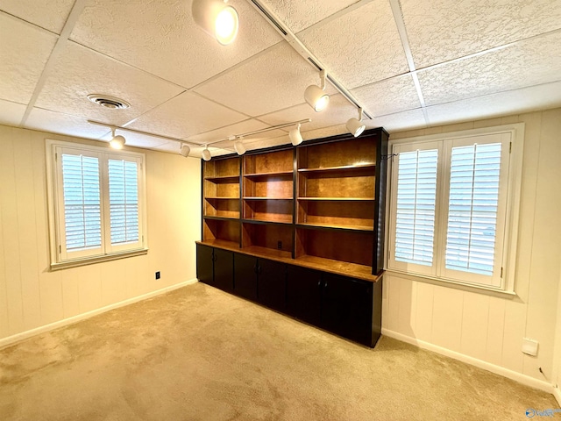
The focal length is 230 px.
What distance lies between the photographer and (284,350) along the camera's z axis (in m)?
2.46

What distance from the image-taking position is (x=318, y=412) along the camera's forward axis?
174 cm

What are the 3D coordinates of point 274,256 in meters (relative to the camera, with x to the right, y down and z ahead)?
(-0.08, 0.67, 3.32)

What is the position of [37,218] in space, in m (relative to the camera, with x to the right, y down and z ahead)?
(-2.86, 0.10, 2.67)

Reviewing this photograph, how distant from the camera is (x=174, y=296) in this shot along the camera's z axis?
148 inches

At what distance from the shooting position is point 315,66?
4.26 ft

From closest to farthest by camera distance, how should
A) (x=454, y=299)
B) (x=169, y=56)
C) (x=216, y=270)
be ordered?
(x=169, y=56) < (x=454, y=299) < (x=216, y=270)

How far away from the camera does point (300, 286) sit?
2.96m

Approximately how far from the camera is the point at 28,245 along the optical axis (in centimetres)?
262

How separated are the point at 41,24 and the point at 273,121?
1605mm

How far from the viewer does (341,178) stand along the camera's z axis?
302 centimetres

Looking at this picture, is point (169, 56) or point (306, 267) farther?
point (306, 267)

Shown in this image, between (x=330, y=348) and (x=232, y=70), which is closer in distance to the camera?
(x=232, y=70)

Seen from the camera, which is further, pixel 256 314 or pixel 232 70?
pixel 256 314

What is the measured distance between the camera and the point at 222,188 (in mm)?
4539

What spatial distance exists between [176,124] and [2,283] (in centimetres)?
261

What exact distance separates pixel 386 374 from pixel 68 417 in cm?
259

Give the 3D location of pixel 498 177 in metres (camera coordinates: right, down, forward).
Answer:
(2.02, -0.30, 2.10)

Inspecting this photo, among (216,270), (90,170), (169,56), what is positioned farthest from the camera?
(216,270)

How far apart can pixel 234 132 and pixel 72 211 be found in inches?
91.0

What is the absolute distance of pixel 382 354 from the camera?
94.7 inches

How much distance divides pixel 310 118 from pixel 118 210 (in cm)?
300

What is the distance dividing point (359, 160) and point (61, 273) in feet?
13.2
